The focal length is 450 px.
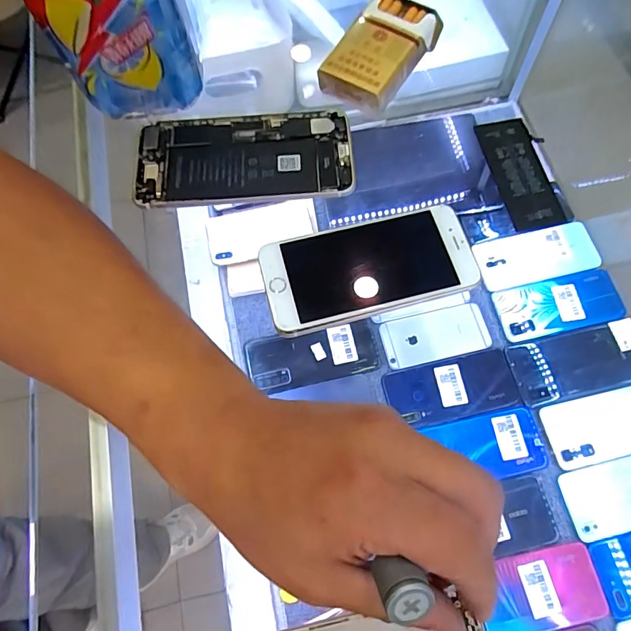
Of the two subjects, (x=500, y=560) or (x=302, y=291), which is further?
(x=500, y=560)

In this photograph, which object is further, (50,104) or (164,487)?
(50,104)

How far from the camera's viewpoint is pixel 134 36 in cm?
30.6

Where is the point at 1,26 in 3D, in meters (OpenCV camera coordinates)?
(-0.914, -0.839, 1.450)

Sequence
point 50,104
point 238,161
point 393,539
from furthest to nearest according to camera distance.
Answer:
point 50,104, point 238,161, point 393,539

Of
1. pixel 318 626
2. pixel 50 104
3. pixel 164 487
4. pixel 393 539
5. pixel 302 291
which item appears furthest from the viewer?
pixel 50 104

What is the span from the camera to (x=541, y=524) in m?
0.46

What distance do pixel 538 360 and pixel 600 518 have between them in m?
0.19

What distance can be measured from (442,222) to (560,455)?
0.35m

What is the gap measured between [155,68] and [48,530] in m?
0.79

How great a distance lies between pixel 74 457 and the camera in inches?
37.92

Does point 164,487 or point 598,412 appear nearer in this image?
point 598,412

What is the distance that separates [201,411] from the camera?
0.20 metres

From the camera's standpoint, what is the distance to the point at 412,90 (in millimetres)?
711

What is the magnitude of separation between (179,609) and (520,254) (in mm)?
1048

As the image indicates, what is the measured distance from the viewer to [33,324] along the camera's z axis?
0.746 feet

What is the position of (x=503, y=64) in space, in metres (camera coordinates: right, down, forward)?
(0.290, -0.382, 0.700)

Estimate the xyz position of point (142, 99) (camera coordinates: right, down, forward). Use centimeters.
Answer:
(-12.4, -15.5, 34.7)

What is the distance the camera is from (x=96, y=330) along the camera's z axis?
218 mm

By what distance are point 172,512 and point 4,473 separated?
19.64 inches

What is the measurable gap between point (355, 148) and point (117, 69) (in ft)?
1.48

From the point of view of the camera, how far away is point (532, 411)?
510 millimetres

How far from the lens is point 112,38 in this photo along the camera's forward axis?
30.4 centimetres
